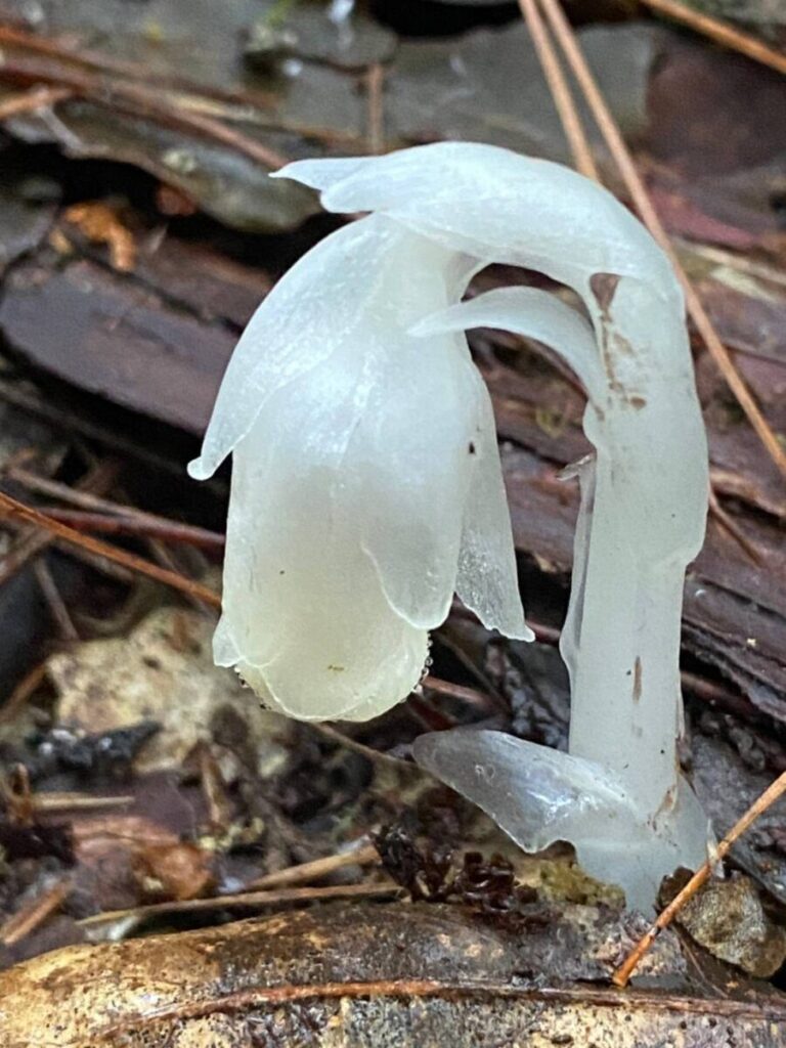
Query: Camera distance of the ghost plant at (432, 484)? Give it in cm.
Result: 7.5 cm or so.
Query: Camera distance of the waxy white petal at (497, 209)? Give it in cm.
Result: 7.5 cm or so.
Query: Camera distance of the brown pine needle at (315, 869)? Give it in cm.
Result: 8.9 cm or so.
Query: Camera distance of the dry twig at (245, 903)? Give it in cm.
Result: 8.7 cm or so.
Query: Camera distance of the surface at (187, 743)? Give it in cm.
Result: 9.7 cm or so.
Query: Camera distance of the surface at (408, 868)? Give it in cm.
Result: 8.5 cm or so.
